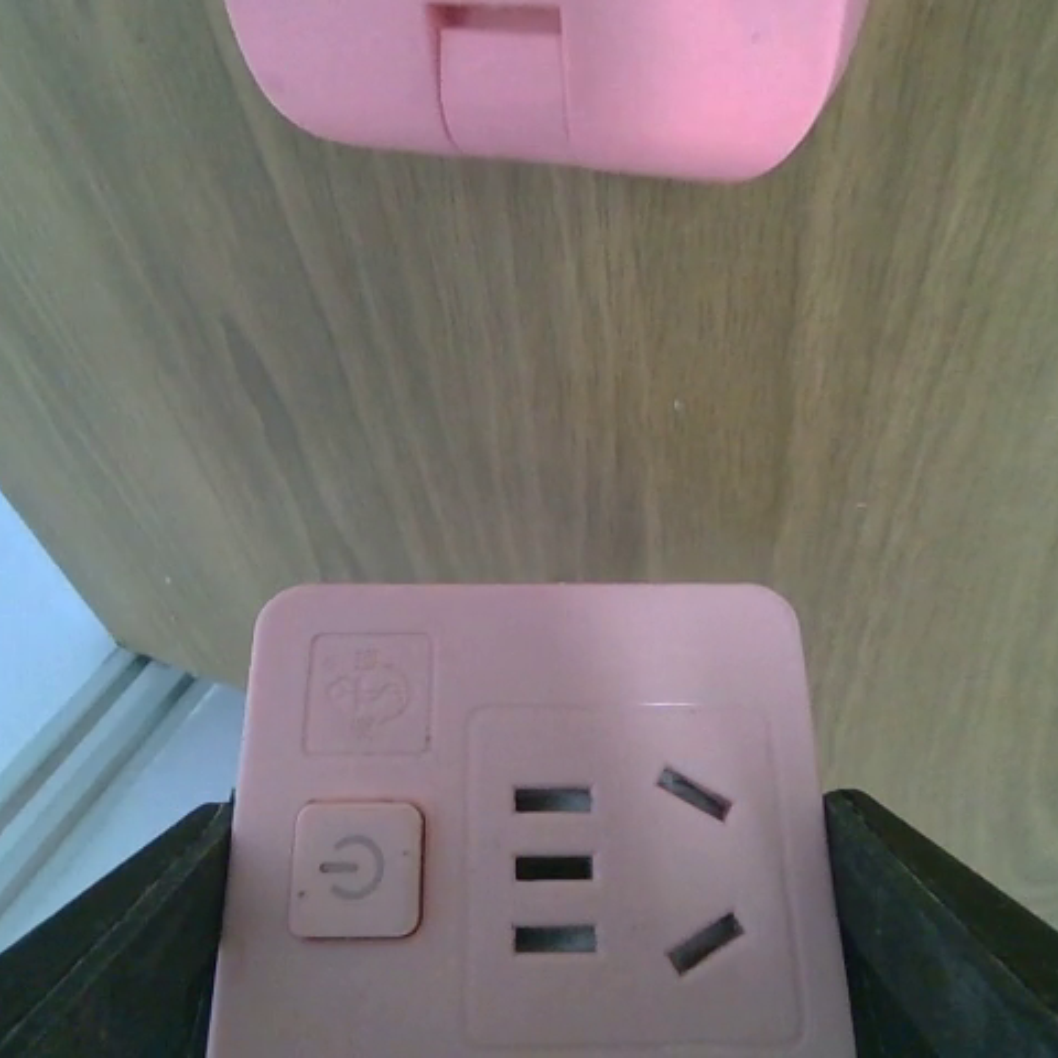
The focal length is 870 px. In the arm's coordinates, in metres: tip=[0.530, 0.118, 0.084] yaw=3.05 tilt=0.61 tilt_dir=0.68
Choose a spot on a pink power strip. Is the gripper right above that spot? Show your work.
Pink power strip: pixel (527, 827)
Where the gripper would land: (717, 476)
Offset right in the picture ~ 0.000 m
Offset up in the picture ~ 0.012 m, ignoring height (the point only appears below the landing spot because of the viewpoint)
Picture right, in the arm's axes = (cos(yaw), sin(yaw)) = (cos(3.05), sin(3.05)) = (-0.996, 0.091)
Picture up, in the arm's axes = (-sin(yaw), cos(yaw)) = (-0.091, -0.996)
Move = offset right * picture right + offset up * picture up = 0.000 * (-0.996, 0.091) + 0.012 * (-0.091, -0.996) = (-0.001, -0.012) m
Goal = tip + move = (0.530, 0.118) + (-0.001, -0.012) = (0.529, 0.106) m
Distance to move = sqrt((-0.001)**2 + (-0.012)**2) = 0.012 m
Lined up (within 0.02 m)? 0.012 < 0.02, so yes
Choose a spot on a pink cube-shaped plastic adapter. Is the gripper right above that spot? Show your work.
Pink cube-shaped plastic adapter: pixel (695, 89)
Where the gripper would land: (717, 476)
Offset right in the picture ~ -0.006 m
Offset up in the picture ~ 0.063 m
Picture right, in the arm's axes = (cos(yaw), sin(yaw)) = (cos(3.05), sin(3.05)) = (-0.996, 0.091)
Picture up, in the arm's axes = (-sin(yaw), cos(yaw)) = (-0.091, -0.996)
Move = offset right * picture right + offset up * picture up = -0.006 * (-0.996, 0.091) + 0.063 * (-0.091, -0.996) = (0.000, -0.063) m
Goal = tip + move = (0.530, 0.118) + (0.000, -0.063) = (0.530, 0.055) m
Distance to move = sqrt(0.000**2 + (-0.063)**2) = 0.063 m
Lined up (within 0.02 m)? 0.063 >= 0.02, so no
